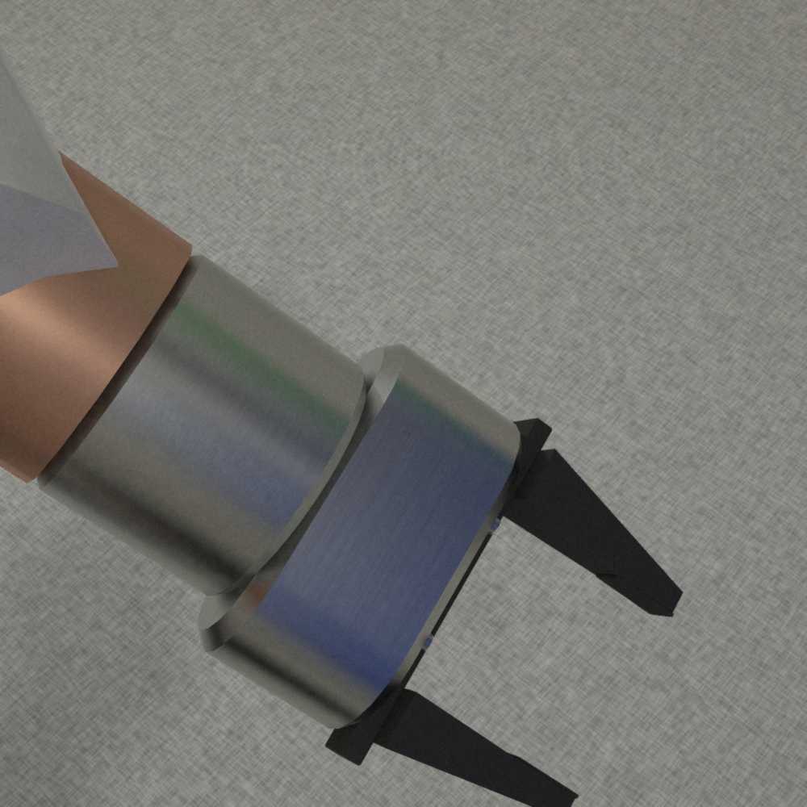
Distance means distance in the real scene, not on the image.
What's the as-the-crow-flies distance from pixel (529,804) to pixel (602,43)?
Approximately 52.7in.
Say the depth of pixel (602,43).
Approximately 62.0in.
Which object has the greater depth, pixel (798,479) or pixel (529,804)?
Pixel (798,479).
